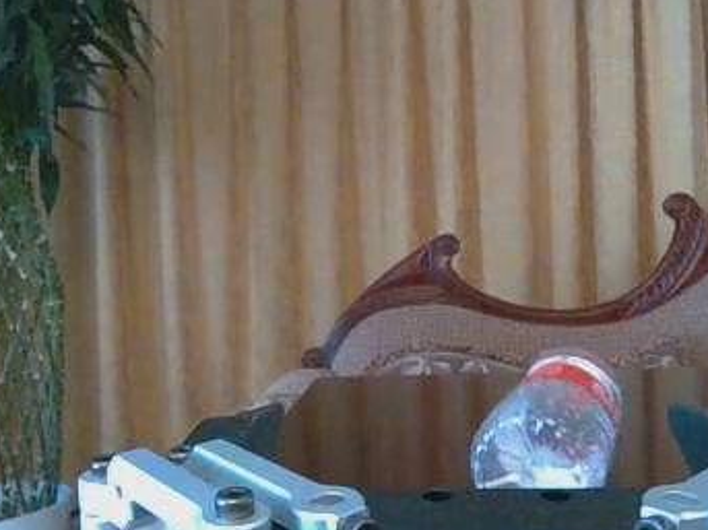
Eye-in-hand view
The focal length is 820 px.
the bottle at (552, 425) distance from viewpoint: 0.40 metres
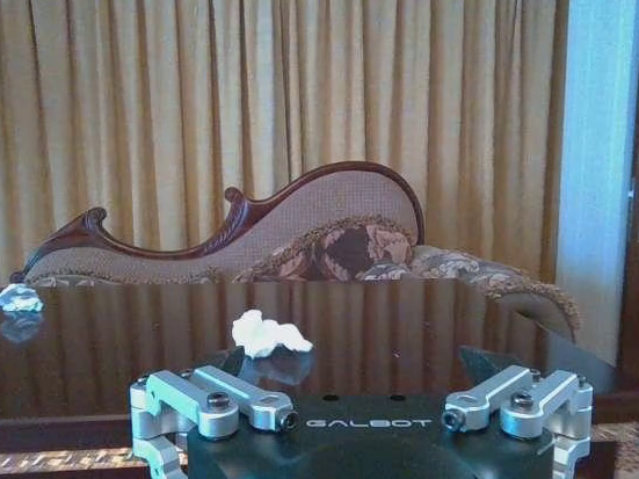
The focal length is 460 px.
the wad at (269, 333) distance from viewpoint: 0.42 metres
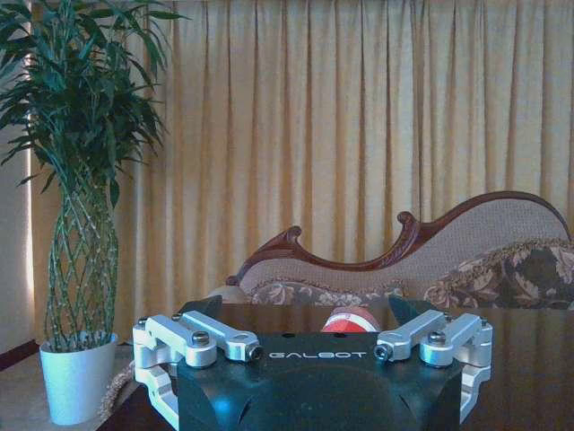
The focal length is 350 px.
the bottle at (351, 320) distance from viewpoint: 0.33 metres
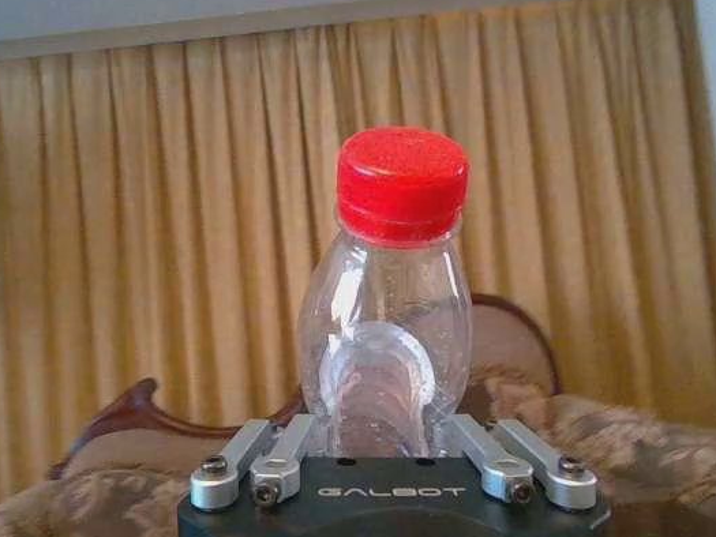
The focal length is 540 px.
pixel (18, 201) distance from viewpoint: 2.35 metres
